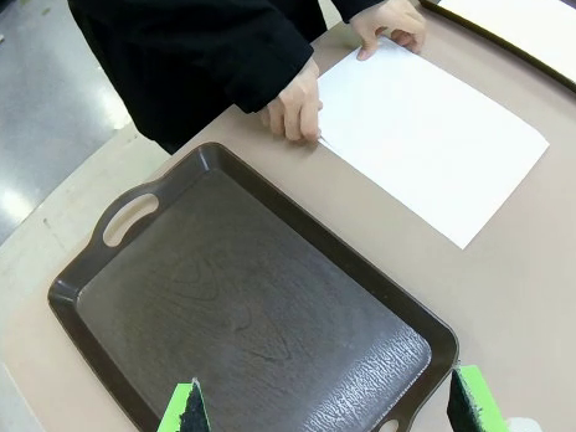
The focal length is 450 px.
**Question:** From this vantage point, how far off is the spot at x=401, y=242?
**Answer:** 48.7 cm

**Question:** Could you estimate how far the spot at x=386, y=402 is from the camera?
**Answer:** 40.7 cm

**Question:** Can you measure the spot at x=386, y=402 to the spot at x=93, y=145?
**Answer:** 177.3 cm

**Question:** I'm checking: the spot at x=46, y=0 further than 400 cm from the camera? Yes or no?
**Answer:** no

